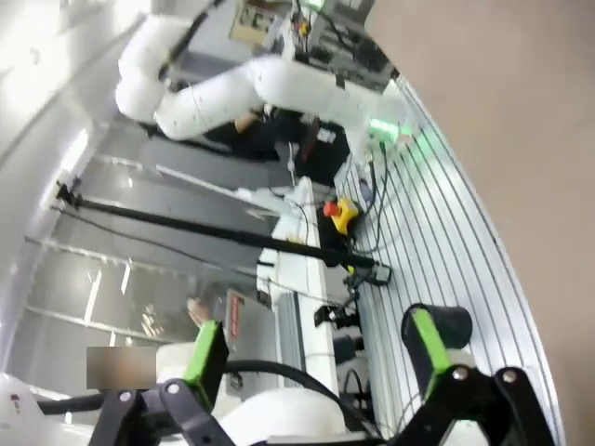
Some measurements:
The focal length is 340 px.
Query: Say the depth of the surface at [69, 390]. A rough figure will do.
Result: 179 cm
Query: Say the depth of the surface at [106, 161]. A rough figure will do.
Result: 320 cm
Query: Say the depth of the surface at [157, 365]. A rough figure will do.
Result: 132 cm
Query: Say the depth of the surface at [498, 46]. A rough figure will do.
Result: 36 cm
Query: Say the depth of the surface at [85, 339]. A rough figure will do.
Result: 207 cm
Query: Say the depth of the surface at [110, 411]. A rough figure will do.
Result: 9 cm
